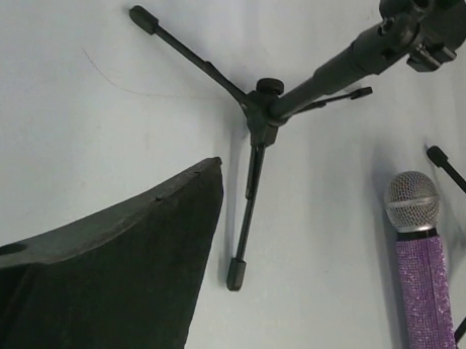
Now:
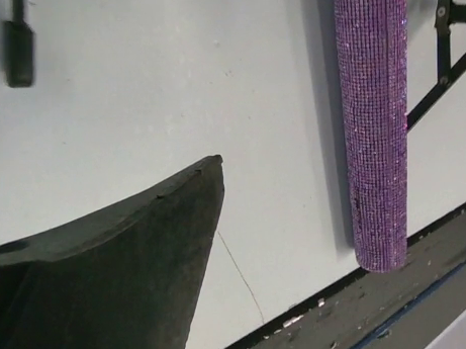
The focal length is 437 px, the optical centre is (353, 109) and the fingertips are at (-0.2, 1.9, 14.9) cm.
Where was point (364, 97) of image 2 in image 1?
[418, 308]
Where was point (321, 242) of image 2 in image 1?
out of view
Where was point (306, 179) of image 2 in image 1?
out of view
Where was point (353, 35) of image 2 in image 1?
[408, 265]
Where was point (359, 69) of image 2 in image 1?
[413, 287]
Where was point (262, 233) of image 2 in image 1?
out of view
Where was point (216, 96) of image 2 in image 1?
[324, 304]
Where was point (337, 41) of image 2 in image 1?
[399, 270]
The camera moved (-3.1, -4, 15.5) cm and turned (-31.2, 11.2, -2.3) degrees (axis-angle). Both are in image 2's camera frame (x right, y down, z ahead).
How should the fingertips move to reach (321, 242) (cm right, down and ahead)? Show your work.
Same point in image 1: out of view, so can't triangulate
Estimated depth ≈ 28.7 cm
Right of the camera = (x - centre x) × depth / focal length = (321 - 353) × 28.7 / 437 = -2.1 cm
Down from the camera = (y - centre y) × depth / focal length = (242 - 109) × 28.7 / 437 = 8.7 cm
Offset = (right, down, depth) - fingertips = (-2.1, 8.7, 28.7) - (-0.2, 1.9, 14.9) = (-1.9, 6.8, 13.8) cm
Would closing now pinch that exact spot? no
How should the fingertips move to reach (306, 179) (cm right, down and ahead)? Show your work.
Same point in image 1: out of view, so can't triangulate
Estimated depth ≈ 26.7 cm
Right of the camera = (x - centre x) × depth / focal length = (306 - 353) × 26.7 / 437 = -2.9 cm
Down from the camera = (y - centre y) × depth / focal length = (179 - 109) × 26.7 / 437 = 4.3 cm
Offset = (right, down, depth) - fingertips = (-2.9, 4.3, 26.7) - (-0.2, 1.9, 14.9) = (-2.7, 2.4, 11.8) cm
Would closing now pinch that exact spot? no
